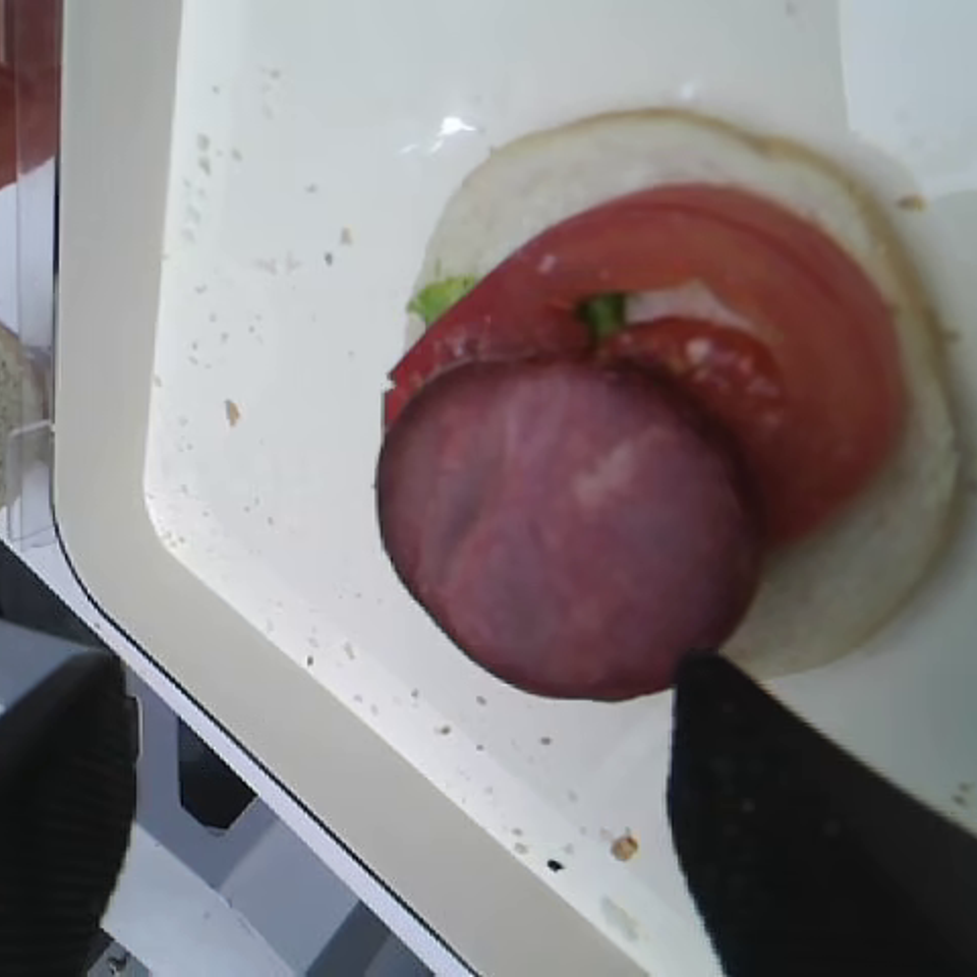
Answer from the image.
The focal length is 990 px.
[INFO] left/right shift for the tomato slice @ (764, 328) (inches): right: 2
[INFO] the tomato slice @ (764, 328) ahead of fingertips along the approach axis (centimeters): 3
